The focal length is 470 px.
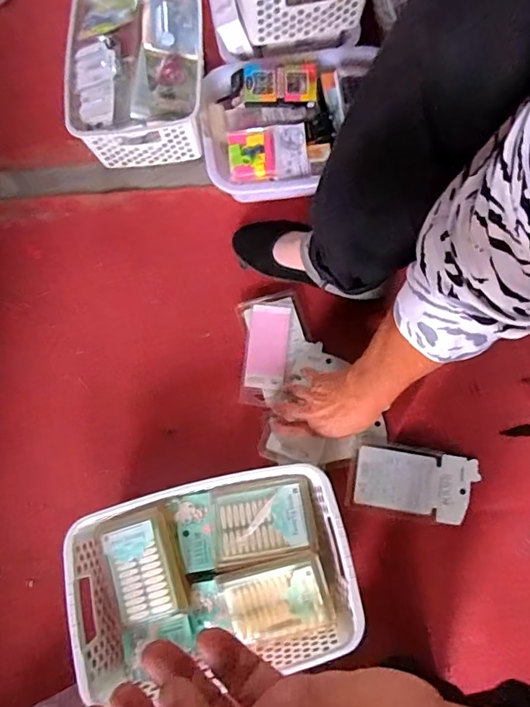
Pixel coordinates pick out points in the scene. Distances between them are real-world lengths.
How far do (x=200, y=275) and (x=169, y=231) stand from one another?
0.088 meters

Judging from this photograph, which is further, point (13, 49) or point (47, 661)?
point (13, 49)

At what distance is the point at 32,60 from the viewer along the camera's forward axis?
85.2 cm

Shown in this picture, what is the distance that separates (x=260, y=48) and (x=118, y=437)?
0.595 m

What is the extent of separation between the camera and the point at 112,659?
51.5 centimetres

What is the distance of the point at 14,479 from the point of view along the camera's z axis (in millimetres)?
617

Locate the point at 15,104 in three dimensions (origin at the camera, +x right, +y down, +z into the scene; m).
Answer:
(-0.457, -0.456, 0.852)

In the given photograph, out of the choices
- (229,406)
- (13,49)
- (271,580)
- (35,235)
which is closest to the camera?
(271,580)

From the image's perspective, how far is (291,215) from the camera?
2.221 ft

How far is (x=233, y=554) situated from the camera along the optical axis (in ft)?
1.740

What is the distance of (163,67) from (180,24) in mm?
104

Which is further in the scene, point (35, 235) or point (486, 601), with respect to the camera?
point (35, 235)

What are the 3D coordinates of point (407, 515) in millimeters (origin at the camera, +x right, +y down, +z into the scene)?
(179, 204, 584)

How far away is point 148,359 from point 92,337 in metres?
0.091

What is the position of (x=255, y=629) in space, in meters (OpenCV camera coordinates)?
(-0.011, 0.312, 0.525)

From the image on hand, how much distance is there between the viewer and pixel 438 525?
23.24 inches

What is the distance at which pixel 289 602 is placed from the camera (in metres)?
0.517

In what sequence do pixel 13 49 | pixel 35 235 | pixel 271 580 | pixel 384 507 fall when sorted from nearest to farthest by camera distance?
pixel 271 580 → pixel 384 507 → pixel 35 235 → pixel 13 49

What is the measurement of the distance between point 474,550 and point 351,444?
0.200 m

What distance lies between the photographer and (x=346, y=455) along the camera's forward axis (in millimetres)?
599

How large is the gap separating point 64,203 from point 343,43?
0.485 m

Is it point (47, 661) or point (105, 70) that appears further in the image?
point (105, 70)

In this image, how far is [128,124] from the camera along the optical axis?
65.8 centimetres
